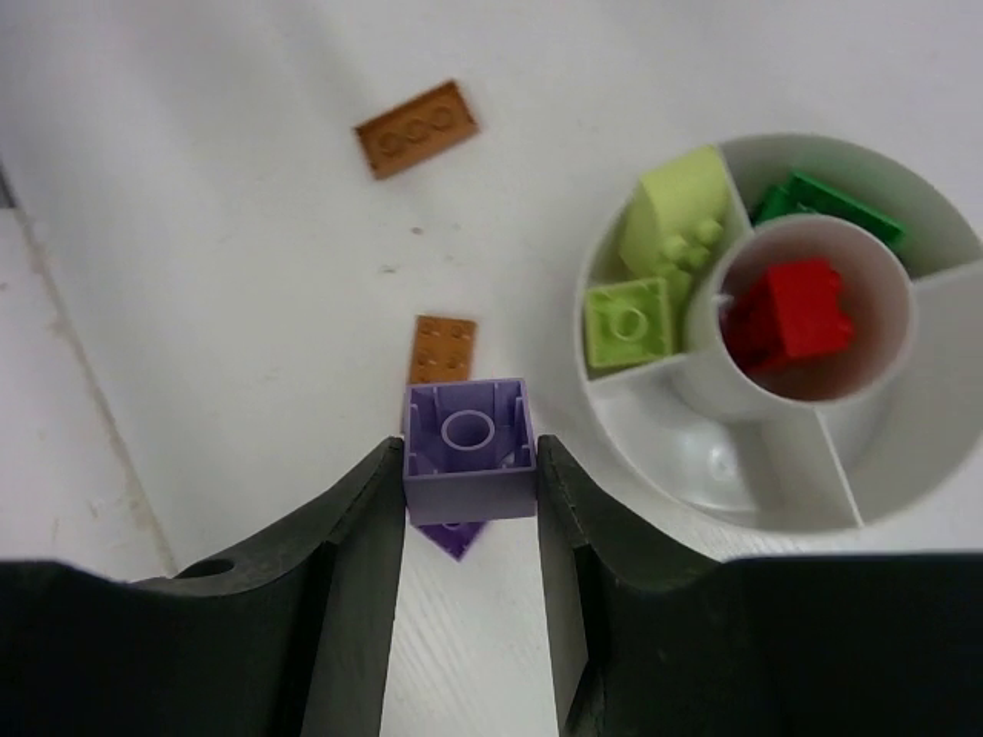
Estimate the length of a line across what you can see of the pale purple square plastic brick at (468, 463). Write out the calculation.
Physical size ≈ 3.5 cm
Edges: (463, 383), (473, 521)
Apparent size = √((473 - 463)² + (521 - 383)²) = 138 px
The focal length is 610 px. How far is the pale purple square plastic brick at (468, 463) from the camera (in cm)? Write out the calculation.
Depth = focal length · physical size / apparent size = 610 · 3.5 / 138 = 15.5 cm
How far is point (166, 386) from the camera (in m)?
0.344
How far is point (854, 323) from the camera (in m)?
0.205
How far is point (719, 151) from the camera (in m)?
0.224
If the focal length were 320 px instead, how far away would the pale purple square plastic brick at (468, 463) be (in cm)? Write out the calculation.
Depth = focal length · physical size / apparent size = 320 · 3.5 / 138 = 8.1 cm
